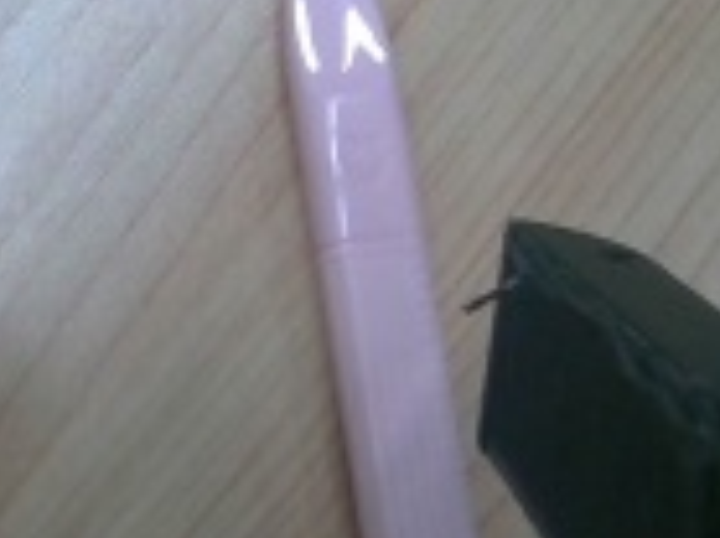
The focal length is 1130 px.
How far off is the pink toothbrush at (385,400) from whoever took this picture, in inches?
5.3 in or so.
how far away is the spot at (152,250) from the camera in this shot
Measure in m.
The camera is 0.134 m from the spot at (152,250).
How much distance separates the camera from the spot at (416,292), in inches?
Its depth is about 5.3 in.
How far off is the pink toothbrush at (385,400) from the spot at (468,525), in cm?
Approximately 1.8 cm.
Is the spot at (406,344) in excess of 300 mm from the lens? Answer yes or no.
no
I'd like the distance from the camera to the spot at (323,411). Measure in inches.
Looks like 5.3 in.
